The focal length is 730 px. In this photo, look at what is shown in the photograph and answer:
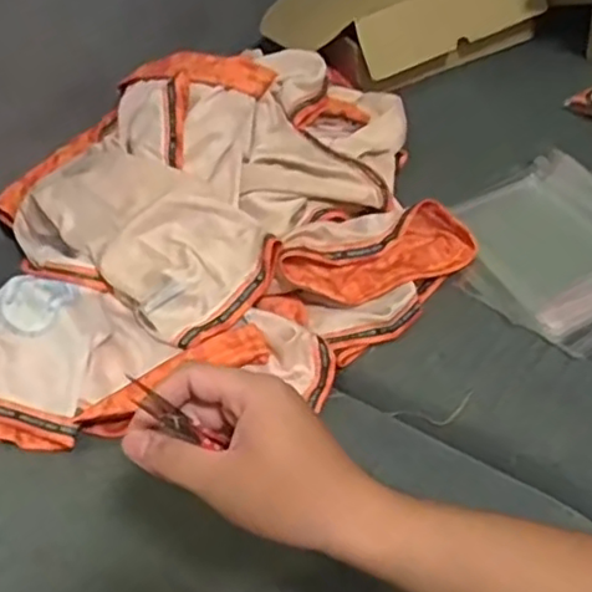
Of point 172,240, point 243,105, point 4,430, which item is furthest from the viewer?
point 243,105

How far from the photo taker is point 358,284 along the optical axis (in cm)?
67.8

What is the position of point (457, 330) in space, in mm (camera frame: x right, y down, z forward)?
(145, 31, 644)

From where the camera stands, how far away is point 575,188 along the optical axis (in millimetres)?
733

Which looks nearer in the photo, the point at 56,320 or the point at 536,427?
the point at 536,427

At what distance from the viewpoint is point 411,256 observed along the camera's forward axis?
69.7 centimetres

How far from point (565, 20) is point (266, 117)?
46.6cm

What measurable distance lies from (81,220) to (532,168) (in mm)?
468

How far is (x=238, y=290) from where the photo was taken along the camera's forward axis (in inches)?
26.33

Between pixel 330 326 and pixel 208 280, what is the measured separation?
0.116 metres

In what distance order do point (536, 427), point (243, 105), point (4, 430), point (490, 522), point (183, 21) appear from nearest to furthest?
1. point (490, 522)
2. point (536, 427)
3. point (4, 430)
4. point (243, 105)
5. point (183, 21)

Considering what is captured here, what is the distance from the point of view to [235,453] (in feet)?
1.172

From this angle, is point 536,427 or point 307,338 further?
point 307,338

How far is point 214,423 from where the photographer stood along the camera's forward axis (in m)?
0.393

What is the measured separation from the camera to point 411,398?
2.023 ft

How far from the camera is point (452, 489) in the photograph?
54.0 centimetres

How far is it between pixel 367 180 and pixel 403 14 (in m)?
0.321

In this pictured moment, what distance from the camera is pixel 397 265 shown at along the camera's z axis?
0.690 metres

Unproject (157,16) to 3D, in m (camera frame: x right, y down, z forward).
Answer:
(-0.161, -0.329, 0.920)

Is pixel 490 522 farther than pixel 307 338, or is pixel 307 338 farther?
pixel 307 338

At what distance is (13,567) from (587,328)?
1.609 ft

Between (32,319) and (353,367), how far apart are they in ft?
0.949

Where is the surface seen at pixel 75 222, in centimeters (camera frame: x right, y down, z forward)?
(-21.0, -6.9, 73.8)
